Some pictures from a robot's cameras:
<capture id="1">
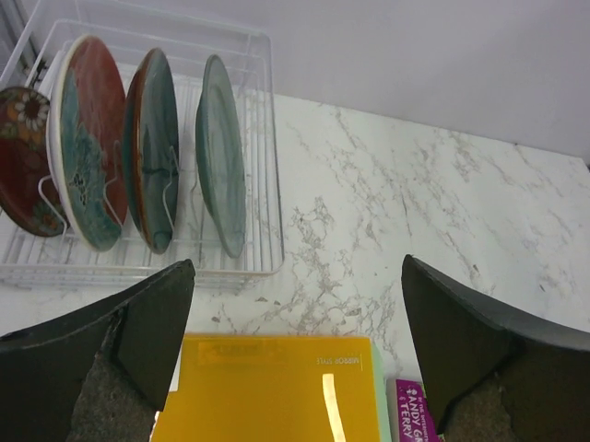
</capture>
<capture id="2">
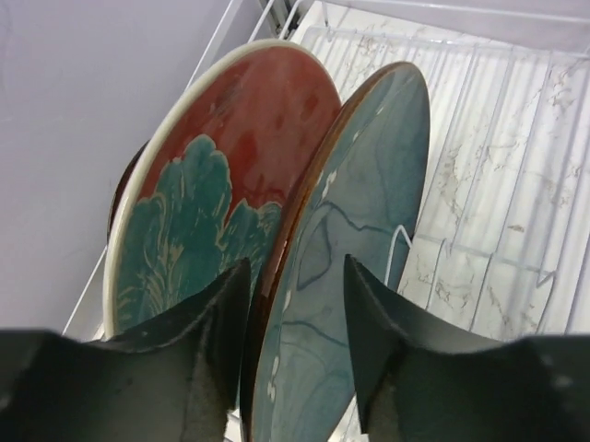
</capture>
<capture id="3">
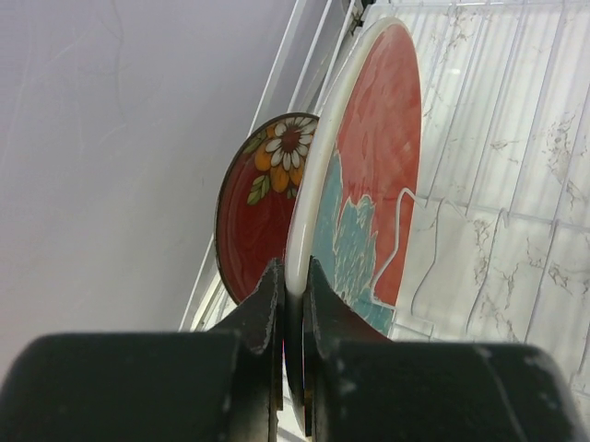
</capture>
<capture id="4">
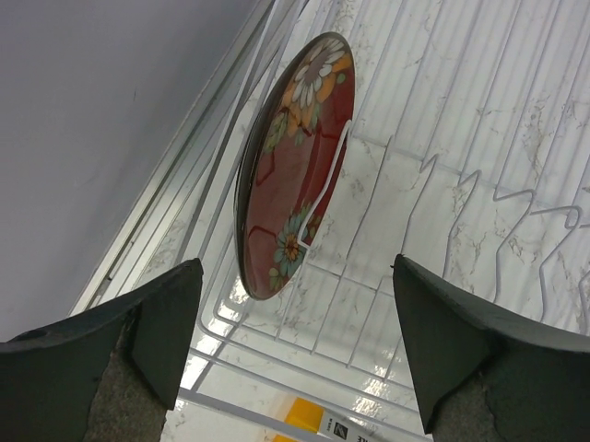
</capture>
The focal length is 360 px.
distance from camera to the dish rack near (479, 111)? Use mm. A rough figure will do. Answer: approx. 307 millimeters
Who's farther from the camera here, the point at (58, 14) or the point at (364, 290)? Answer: the point at (364, 290)
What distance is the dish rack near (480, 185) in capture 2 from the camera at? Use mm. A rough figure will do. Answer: approx. 311 millimeters
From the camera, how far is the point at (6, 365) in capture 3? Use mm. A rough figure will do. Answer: approx. 271 millimeters
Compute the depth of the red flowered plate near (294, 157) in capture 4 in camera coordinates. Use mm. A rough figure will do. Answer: approx. 214 millimeters
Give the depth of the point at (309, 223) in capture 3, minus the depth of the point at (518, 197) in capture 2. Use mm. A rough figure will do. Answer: -187 millimeters
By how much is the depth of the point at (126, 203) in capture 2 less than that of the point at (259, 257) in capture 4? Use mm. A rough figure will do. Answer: 82 millimeters
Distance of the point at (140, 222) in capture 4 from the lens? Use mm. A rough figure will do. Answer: approx. 318 millimeters
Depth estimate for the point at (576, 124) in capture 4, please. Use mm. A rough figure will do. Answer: approx. 307 millimeters
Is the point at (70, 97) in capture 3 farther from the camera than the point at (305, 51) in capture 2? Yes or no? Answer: yes
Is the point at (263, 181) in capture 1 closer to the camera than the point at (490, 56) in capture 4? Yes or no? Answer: no
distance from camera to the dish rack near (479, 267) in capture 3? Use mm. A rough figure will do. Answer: approx. 297 millimeters
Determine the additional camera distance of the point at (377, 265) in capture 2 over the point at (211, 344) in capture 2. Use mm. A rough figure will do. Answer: approx. 144 millimeters
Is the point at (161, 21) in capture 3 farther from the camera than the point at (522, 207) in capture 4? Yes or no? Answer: no
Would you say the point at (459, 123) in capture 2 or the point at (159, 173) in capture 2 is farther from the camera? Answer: the point at (459, 123) in capture 2
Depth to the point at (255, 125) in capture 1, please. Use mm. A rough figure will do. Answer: approx. 609 millimeters
